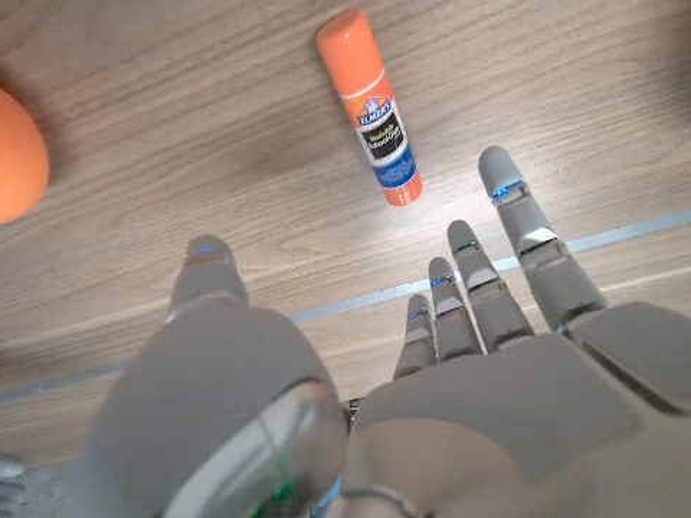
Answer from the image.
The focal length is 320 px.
Depth to the glue stick seen at column 370, row 104, please. A rough figure will do. Answer in a sentence.
The glue stick seen at column 370, row 104 lies at roughly 17 cm from the camera.
Does the spot at pixel column 222, row 82 or the spot at pixel column 677, row 268 sit farther from the camera? Answer in a sentence.
Of the spot at pixel column 222, row 82 and the spot at pixel column 677, row 268, the one with the larger depth is the spot at pixel column 677, row 268.
Which is the closer of the two, the spot at pixel column 199, row 123 or the spot at pixel column 254, row 217? Answer in a sentence.
In the depth comparison of the spot at pixel column 199, row 123 and the spot at pixel column 254, row 217, the closer one is the spot at pixel column 199, row 123.
Range to the spot at pixel column 295, row 317? A rough figure will do. Answer in a sentence.
The distance from the camera to the spot at pixel column 295, row 317 is 36 cm.
How far does the camera sit from the spot at pixel column 562, row 59? A rough figure will do. Answer in a sentence.
The camera's distance to the spot at pixel column 562, row 59 comes out to 18 cm.
Distance from camera to the spot at pixel column 647, row 101: does it exceed 10 cm? (yes/no)
Yes.
